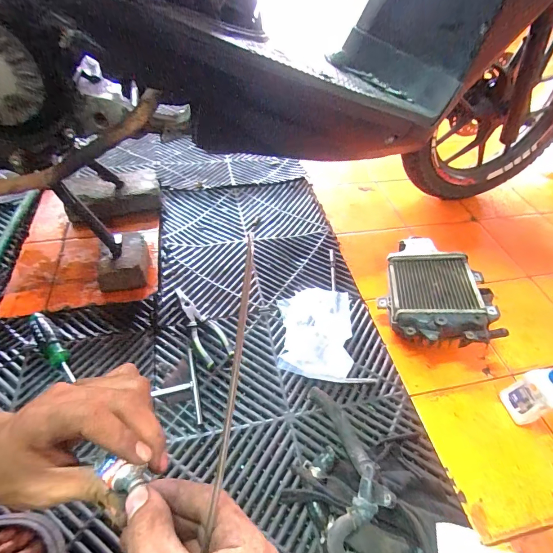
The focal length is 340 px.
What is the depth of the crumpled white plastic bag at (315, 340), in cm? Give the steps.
Opposite edges: (315, 287), (315, 379)
Real size across the view ≈ 16.5 cm
Size in pixels = 379 - 287 = 92 px
Distance from the camera = focal length · real size / size in pixels = 340 · 16.5 / 92 = 61.0 cm
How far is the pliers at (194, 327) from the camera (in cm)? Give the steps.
Opposite edges: (176, 288), (232, 358)
Real size across the view ≈ 16.0 cm
Size in pixels = √((232 - 176)² + (358 - 288)²) = 90 px
Distance from the camera = focal length · real size / size in pixels = 340 · 16.0 / 90 = 60.4 cm
